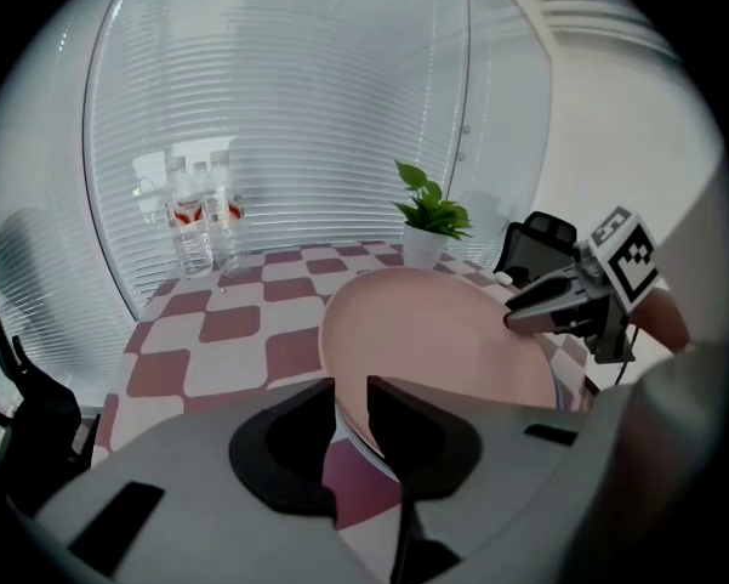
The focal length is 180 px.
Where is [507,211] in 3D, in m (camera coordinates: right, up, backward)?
(0.913, 0.507, -0.953)

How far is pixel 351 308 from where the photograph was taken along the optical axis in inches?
6.61

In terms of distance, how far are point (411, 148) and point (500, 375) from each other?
2.046 ft

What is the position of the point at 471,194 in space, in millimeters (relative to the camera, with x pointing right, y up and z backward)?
(481, 434, -706)

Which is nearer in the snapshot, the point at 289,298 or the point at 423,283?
the point at 423,283

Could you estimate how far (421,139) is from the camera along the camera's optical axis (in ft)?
1.556

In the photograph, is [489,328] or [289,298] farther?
[289,298]

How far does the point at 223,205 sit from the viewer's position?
23.2 cm

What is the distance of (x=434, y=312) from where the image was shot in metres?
0.212

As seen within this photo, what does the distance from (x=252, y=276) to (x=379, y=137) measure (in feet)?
1.588

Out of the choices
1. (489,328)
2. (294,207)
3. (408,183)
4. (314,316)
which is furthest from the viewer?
(294,207)

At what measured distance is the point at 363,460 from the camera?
0.374 feet

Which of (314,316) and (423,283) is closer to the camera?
(423,283)

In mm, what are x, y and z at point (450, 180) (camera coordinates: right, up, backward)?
(327, 418, -596)

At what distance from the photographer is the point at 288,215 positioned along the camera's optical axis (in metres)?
0.420

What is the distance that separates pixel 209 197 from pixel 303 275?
0.216 m

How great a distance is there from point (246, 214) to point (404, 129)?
1.649 feet

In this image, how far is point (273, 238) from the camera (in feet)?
1.404

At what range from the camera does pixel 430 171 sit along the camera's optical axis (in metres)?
0.556

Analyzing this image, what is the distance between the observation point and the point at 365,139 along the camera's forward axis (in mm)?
407

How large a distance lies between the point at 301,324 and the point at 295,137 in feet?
1.380

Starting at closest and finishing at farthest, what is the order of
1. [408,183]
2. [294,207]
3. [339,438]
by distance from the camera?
[339,438] < [408,183] < [294,207]

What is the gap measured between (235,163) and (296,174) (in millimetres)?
143
